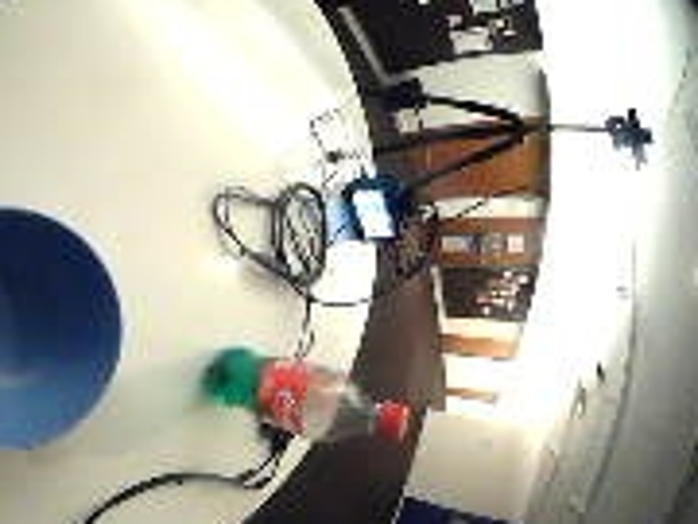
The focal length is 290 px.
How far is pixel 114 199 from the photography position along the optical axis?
20.2 centimetres

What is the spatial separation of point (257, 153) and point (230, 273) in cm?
17.3

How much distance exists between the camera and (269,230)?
39.9 centimetres

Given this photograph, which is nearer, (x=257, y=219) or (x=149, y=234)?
(x=149, y=234)

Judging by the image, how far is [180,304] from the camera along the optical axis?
26.3cm

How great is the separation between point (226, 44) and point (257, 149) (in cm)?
15.9

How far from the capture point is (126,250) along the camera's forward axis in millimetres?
211

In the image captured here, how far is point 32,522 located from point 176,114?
1.429ft

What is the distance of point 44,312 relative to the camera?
0.133 m

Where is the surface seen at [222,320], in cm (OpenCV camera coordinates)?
(-14.5, 6.7, 31.5)

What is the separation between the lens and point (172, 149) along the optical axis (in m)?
0.260

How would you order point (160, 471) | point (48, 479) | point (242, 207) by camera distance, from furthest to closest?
1. point (242, 207)
2. point (160, 471)
3. point (48, 479)

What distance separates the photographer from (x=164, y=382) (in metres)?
0.236

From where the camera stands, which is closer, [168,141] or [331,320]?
[168,141]

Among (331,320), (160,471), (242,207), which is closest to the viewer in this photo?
(160,471)

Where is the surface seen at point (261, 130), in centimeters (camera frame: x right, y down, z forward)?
(-11.2, -19.1, 39.0)

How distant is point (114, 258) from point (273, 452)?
37.7 cm

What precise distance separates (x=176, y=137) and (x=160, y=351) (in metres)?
0.228

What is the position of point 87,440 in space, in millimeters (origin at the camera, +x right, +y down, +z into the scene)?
(-218, 154, 152)

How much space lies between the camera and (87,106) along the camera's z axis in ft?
0.577

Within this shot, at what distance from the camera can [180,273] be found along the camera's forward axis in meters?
0.264

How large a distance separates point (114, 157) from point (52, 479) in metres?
0.302

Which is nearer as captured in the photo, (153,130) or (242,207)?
(153,130)
